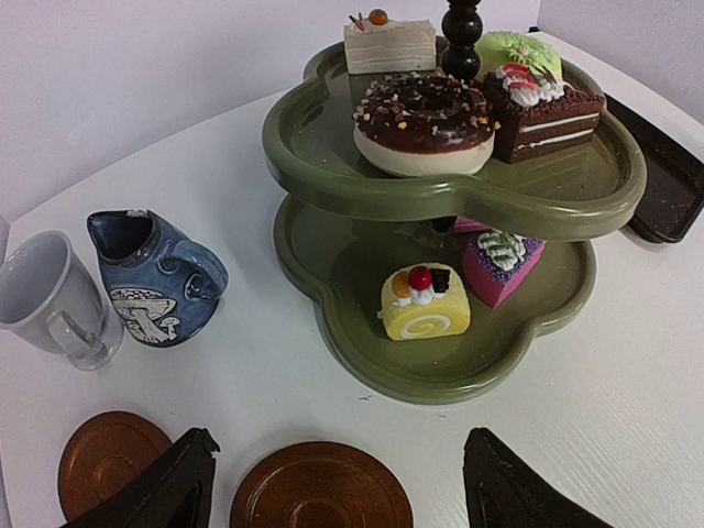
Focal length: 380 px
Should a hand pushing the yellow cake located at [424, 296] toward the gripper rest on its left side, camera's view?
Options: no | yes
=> no
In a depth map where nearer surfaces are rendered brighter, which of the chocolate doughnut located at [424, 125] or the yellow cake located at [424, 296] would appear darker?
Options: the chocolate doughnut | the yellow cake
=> the yellow cake
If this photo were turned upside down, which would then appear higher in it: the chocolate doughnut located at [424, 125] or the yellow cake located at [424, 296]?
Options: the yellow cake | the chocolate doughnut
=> the yellow cake
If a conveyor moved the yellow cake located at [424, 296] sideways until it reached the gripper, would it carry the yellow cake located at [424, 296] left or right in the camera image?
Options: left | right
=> left
